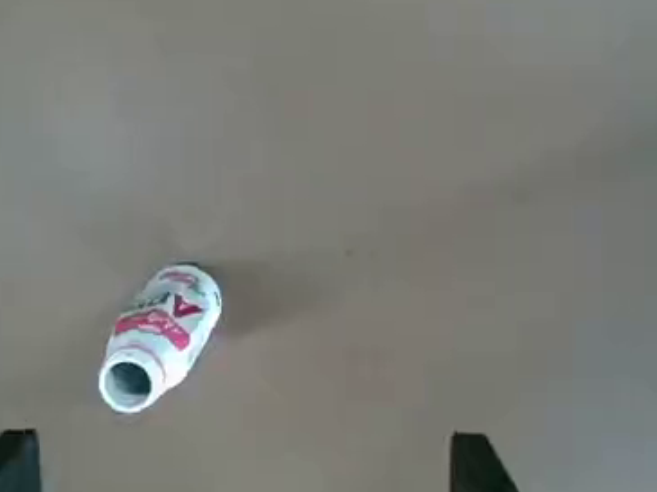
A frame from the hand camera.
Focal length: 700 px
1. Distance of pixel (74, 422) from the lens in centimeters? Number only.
63.4
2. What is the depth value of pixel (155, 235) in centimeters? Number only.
60.2
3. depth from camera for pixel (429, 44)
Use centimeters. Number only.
57.6
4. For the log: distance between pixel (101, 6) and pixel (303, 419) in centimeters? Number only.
39.9
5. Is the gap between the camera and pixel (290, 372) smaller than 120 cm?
yep
